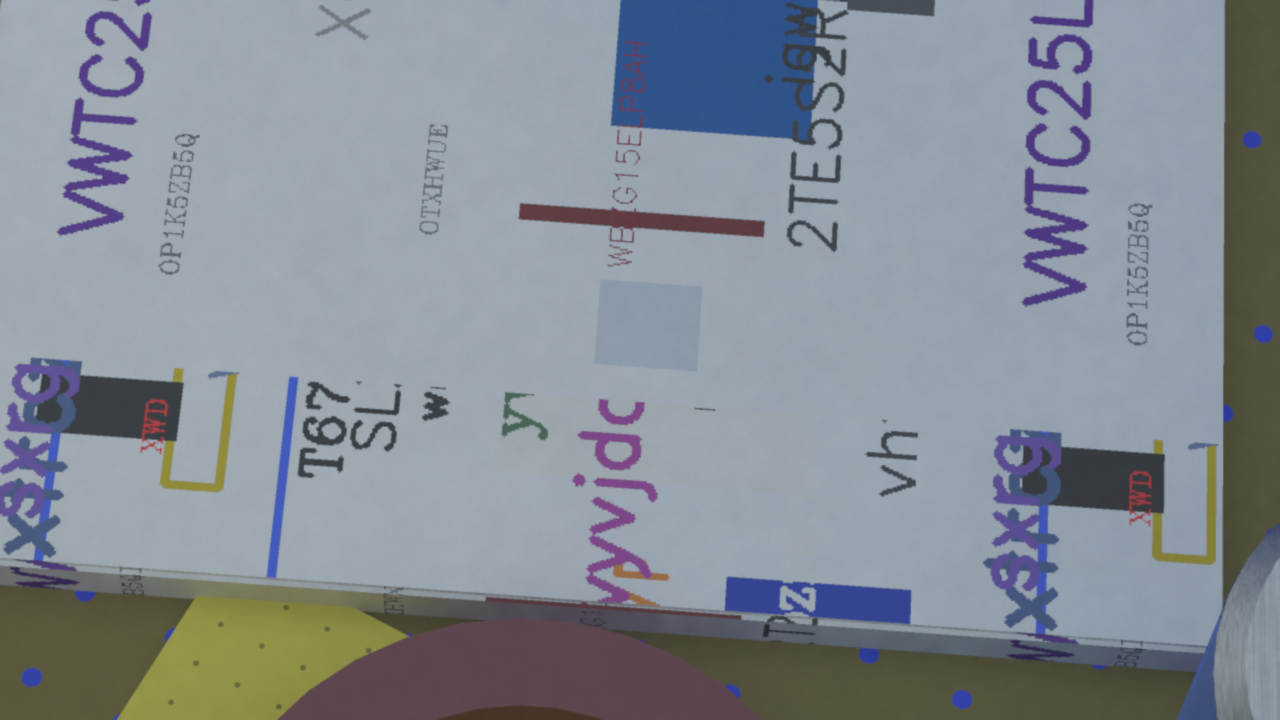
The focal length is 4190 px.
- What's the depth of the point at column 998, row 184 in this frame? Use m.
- 0.753m.
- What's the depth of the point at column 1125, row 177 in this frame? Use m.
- 0.755m.
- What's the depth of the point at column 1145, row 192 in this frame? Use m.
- 0.753m.
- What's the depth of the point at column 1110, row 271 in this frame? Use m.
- 0.746m.
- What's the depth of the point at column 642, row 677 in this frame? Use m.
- 0.692m.
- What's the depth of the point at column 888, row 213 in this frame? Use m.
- 0.750m.
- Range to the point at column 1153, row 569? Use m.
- 0.721m.
